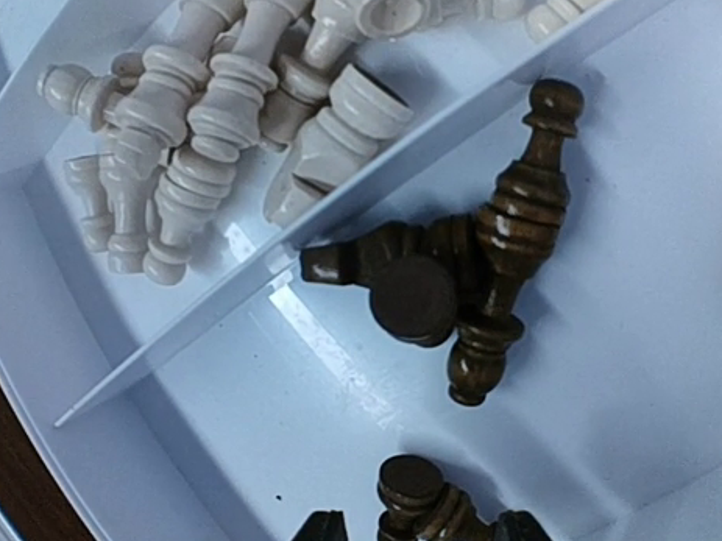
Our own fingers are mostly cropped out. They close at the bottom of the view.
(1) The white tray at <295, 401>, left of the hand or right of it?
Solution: Left.
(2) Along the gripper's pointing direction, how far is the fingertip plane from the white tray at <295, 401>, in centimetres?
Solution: 4.3 centimetres.
